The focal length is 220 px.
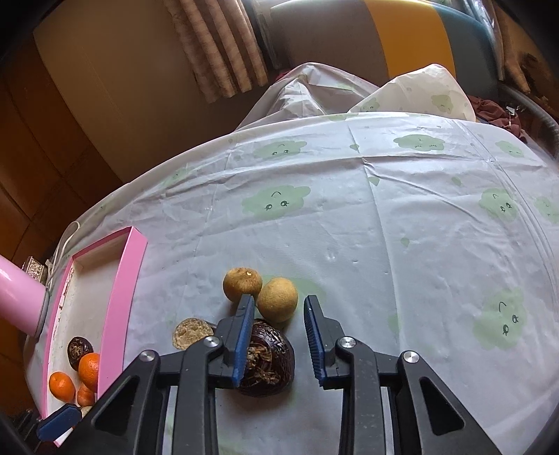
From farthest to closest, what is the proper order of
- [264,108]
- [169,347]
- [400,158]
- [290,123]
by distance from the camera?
[264,108] → [290,123] → [400,158] → [169,347]

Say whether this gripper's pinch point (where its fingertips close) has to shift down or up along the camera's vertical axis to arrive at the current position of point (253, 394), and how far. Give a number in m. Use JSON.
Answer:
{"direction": "down", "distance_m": 0.048}

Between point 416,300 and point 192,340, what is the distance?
0.482ft

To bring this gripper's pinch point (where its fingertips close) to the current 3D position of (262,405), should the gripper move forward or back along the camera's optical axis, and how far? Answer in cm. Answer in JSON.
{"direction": "back", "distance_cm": 2.4}

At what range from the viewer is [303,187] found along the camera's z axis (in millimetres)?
203

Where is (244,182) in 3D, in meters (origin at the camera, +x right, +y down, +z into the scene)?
(-0.038, -0.070, 0.234)

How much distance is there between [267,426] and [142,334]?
13.7 centimetres

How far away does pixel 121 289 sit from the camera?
170 mm

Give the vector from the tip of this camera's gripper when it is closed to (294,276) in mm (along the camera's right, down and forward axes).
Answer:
(11, -14, 24)

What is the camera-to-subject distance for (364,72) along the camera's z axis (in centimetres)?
57.7

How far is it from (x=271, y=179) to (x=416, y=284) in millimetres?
172

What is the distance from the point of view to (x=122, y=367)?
0.137m

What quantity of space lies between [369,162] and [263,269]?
0.500 ft

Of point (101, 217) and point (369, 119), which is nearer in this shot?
point (369, 119)

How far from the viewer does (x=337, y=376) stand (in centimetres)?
6.4

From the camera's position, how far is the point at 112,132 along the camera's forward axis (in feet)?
3.271

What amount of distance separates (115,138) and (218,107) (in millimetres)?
830

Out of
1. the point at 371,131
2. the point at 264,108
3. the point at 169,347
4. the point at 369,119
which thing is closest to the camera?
the point at 169,347

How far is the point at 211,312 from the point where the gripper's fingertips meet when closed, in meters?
0.060

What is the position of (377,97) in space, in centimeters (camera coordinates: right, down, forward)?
(21.0, -31.0, 33.9)

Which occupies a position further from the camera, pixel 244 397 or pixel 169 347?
pixel 169 347

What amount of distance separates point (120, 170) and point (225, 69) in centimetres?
121.4

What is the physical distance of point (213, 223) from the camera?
0.211 m

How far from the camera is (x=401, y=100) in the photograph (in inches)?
12.44

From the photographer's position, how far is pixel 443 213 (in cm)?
14.1

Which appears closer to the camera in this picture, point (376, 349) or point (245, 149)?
point (376, 349)

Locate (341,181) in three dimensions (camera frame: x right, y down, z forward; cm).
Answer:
(6.1, -6.1, 19.4)
